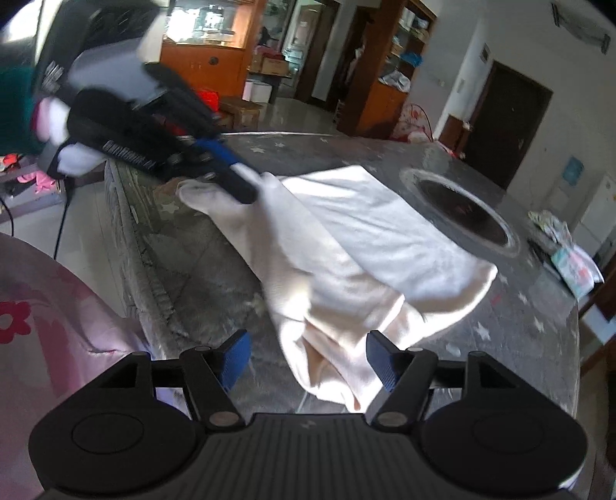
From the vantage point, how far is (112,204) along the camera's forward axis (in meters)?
0.278

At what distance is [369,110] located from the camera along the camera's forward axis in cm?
316.6

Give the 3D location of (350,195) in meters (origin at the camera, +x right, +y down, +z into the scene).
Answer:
(0.060, -0.098, 0.386)

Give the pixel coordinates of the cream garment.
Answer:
(347, 246)

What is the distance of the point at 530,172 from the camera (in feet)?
10.183

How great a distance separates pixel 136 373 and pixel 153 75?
220 mm

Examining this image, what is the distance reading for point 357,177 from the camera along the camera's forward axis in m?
0.441

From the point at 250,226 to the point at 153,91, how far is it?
0.144m

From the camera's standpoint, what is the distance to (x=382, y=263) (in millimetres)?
292

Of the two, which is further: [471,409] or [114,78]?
[114,78]

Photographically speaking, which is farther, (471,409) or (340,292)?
(340,292)

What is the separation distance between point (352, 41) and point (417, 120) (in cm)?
175.3

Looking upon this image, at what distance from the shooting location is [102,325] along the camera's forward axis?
20.8cm

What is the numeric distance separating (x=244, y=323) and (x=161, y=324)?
0.061 m

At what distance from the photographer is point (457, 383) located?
0.075 m

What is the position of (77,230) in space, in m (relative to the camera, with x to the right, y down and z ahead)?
(-1.167, -0.179, 1.088)

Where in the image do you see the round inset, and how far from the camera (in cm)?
(462, 215), 50.7 cm

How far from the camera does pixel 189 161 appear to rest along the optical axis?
0.528 ft

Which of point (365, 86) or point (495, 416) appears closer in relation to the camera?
point (495, 416)
